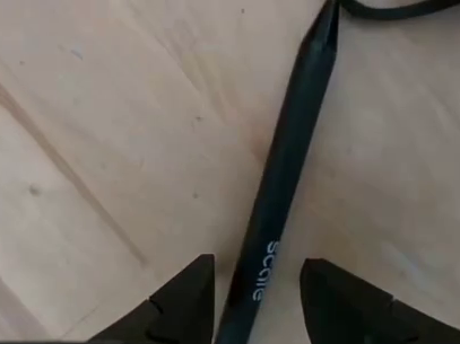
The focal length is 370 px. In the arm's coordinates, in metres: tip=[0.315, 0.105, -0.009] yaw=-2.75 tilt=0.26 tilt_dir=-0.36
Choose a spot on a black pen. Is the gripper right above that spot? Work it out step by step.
Black pen: pixel (286, 182)
Where the gripper would land: (258, 266)
Gap right in the image: about 0.008 m
Gap up in the image: about 0.026 m
Image right, in the arm's axes = (cos(yaw), sin(yaw)) = (cos(-2.75), sin(-2.75)) = (-0.924, -0.382)
Image up, in the arm's axes = (-sin(yaw), cos(yaw)) = (0.382, -0.924)
Move = gap right * image right + gap up * image up = 0.008 * (-0.924, -0.382) + 0.026 * (0.382, -0.924) = (0.003, -0.027) m
Target = tip + move = (0.315, 0.105) + (0.003, -0.027) = (0.318, 0.078) m
Distance to move = sqrt(0.003^2 + (-0.027)^2) = 0.027 m
Lined up (within 0.02 m)? 0.027 >= 0.02, so no
